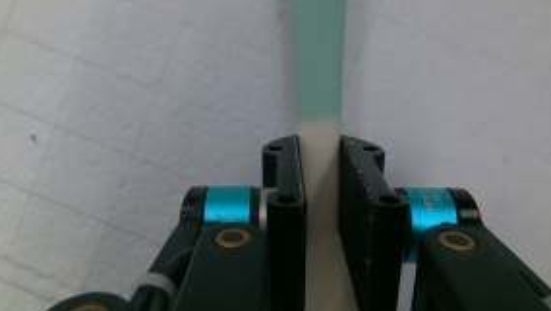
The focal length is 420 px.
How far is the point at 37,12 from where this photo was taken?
11.6 centimetres

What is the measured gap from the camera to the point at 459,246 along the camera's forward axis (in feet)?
0.220

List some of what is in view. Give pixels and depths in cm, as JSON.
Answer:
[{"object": "green handle", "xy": [318, 16], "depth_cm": 10.7}]

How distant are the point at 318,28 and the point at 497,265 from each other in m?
0.070

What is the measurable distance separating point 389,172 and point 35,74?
100 mm

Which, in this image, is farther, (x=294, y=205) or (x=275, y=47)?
(x=275, y=47)

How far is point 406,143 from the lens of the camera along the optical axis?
4.29 inches

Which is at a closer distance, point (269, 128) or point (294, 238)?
point (294, 238)

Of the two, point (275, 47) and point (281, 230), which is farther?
point (275, 47)

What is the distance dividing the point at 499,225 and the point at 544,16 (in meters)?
0.055

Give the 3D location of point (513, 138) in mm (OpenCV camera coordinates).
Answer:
(61, -5, 107)

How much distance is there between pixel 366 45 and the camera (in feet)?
0.361

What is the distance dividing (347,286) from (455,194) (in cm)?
3.3

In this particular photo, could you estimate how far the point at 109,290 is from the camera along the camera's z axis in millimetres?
113

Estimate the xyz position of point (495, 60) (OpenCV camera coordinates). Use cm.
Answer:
(5.7, -2.5, 10.8)

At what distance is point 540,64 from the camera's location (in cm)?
10.7

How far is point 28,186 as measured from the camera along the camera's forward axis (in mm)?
116

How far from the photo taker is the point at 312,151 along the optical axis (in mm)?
97
